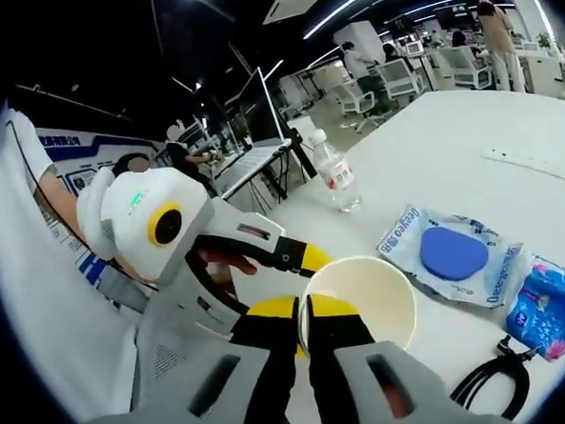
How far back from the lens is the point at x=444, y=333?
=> The point at x=444, y=333 appears at a camera distance of 5.2 in.
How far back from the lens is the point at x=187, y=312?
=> The point at x=187, y=312 appears at a camera distance of 4.7 in.
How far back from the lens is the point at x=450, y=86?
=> The point at x=450, y=86 appears at a camera distance of 93.5 in.
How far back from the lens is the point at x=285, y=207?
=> The point at x=285, y=207 appears at a camera distance of 23.0 in.
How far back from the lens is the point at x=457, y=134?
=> The point at x=457, y=134 appears at a camera distance of 13.7 in.
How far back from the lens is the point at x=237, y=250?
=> The point at x=237, y=250 appears at a camera distance of 6.0 in.
